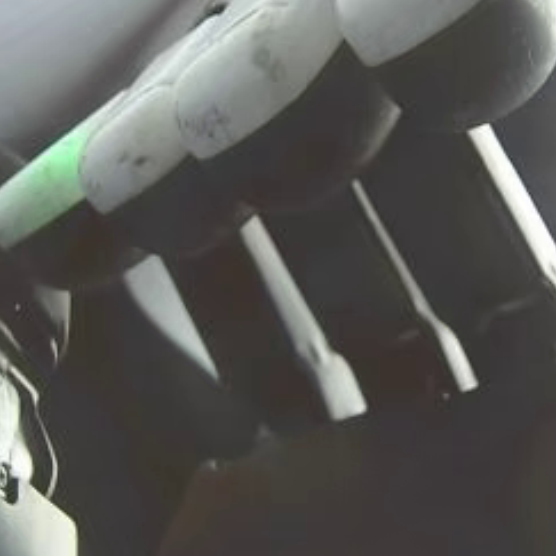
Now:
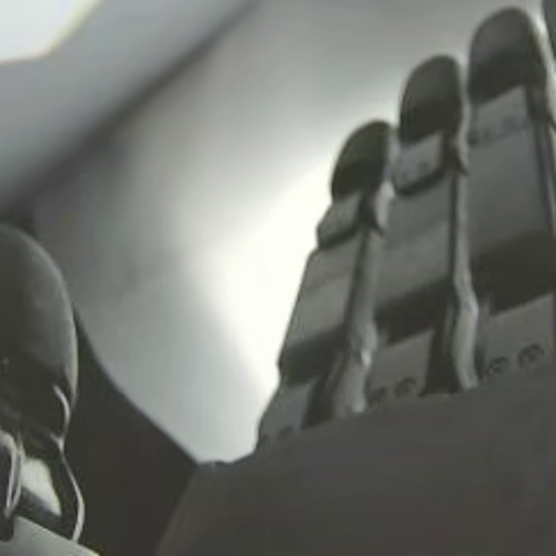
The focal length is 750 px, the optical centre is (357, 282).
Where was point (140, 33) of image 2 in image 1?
out of view
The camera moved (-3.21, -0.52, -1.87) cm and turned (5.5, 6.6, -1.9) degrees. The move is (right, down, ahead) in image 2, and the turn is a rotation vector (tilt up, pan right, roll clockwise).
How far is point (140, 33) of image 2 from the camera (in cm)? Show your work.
Match in image 1: out of view, so can't triangulate
Estimated depth ~ 37.1 cm
